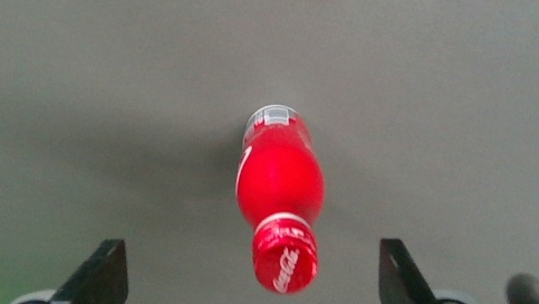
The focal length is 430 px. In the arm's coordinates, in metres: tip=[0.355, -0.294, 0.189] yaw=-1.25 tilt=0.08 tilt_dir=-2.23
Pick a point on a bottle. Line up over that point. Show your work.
Bottle: pixel (280, 202)
Spot straight below the gripper: (250, 195)
Gap right in the picture: about 0.014 m
Gap up in the picture: about 0.000 m
Picture right, in the arm's axes = (cos(yaw), sin(yaw)) = (cos(-1.25), sin(-1.25)) = (0.315, -0.949)
Picture up, in the arm's axes = (-sin(yaw), cos(yaw)) = (0.949, 0.315)
Move = gap right * picture right + gap up * picture up = 0.014 * (0.315, -0.949) + 0.000 * (0.949, 0.315) = (0.004, -0.013) m
New position = tip + move = (0.355, -0.294) + (0.004, -0.013) = (0.359, -0.307) m
Distance to move = sqrt(0.004^2 + (-0.013)^2) = 0.014 m
Lined up before moving (within 0.02 m)? 0.014 < 0.02, so yes
